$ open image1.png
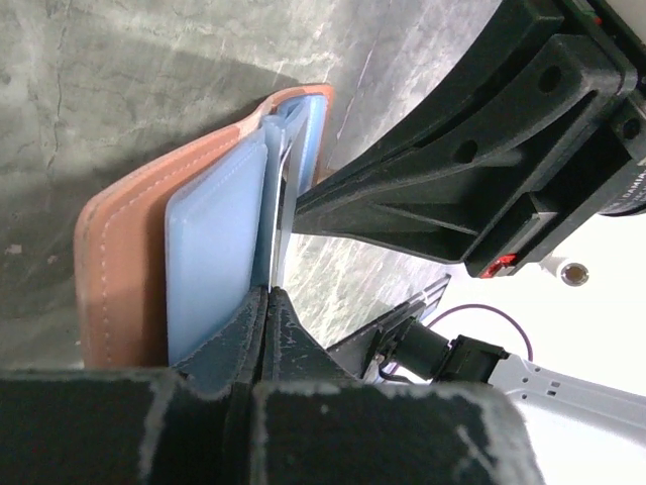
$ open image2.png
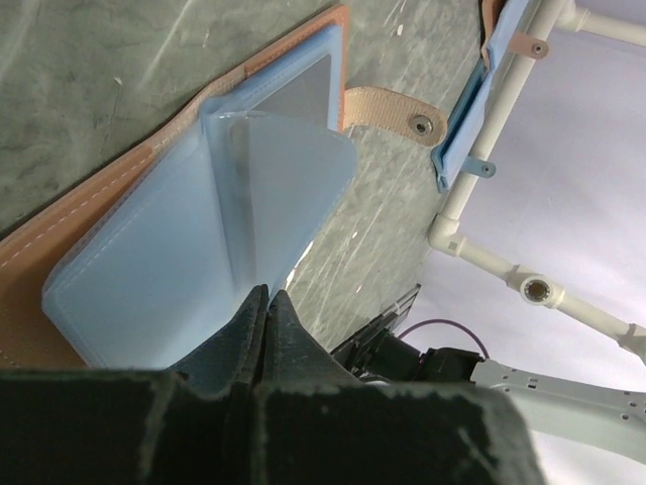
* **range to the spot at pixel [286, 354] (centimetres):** 8.7
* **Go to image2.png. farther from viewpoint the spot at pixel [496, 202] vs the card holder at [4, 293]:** spot at pixel [496, 202]
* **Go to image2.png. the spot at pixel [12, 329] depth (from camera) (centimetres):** 9.8
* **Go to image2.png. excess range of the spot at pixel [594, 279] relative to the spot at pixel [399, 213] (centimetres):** 34.8
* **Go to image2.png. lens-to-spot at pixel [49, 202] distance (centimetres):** 9.6
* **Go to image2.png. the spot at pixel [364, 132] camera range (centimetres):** 24.9
